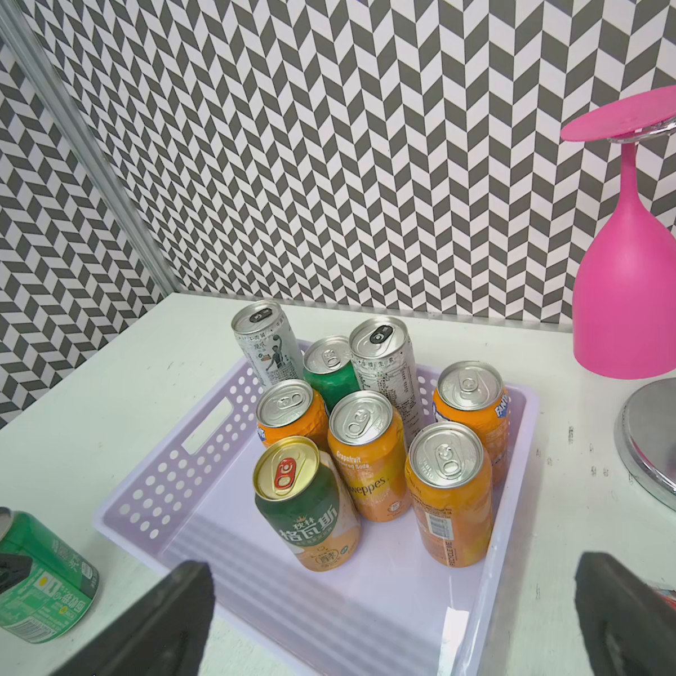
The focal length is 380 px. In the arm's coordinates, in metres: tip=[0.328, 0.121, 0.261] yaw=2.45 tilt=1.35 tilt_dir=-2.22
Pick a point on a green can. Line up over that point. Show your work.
Green can: at (59, 579)
Where the gripper would land: below the picture
Error right in the picture ≈ -0.313 m
Error up in the picture ≈ 0.091 m
Picture right, in the arm's axes = (cos(yaw), sin(yaw)) = (cos(2.45), sin(2.45)) = (-0.770, 0.638)
Picture up, in the arm's axes = (-sin(yaw), cos(yaw)) = (-0.638, -0.770)
Move = error right * picture right + error up * picture up = -0.313 * (-0.770, 0.638) + 0.091 * (-0.638, -0.770) = (0.183, -0.270) m
New position = tip + move = (0.328, 0.121) + (0.183, -0.270) = (0.511, -0.149) m
Length of the move = sqrt(0.183^2 + (-0.270)^2) = 0.326 m
Lined up before moving (within 0.02 m)? 0.326 >= 0.02, so no
